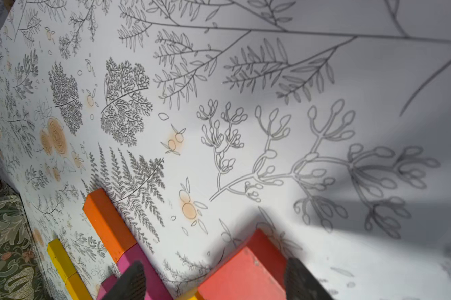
Determine whether the yellow-orange block at (x=57, y=254) or the magenta block at (x=159, y=299) is closer to the camera.
A) the magenta block B) the yellow-orange block
A
How long is the orange block at (x=105, y=219)?
A) 6 cm B) 3 cm
A
